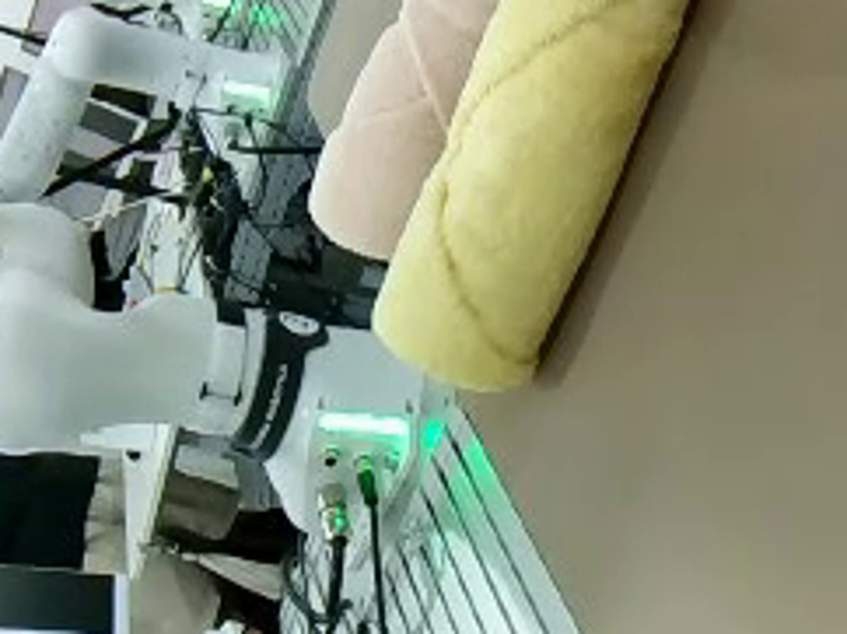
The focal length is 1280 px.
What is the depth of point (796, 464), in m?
0.407
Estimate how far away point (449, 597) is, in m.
0.968
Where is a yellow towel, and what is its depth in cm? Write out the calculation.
Pixel: (582, 33)
Opposite edges: (461, 106), (620, 170)
Apparent size = √((620 − 461)² + (170 − 106)²) = 171 px
Physical size ≈ 7.4 cm
Depth = focal length × physical size / apparent size = 1280 × 7.4 / 171 = 55.4 cm
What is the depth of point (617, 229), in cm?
55.2
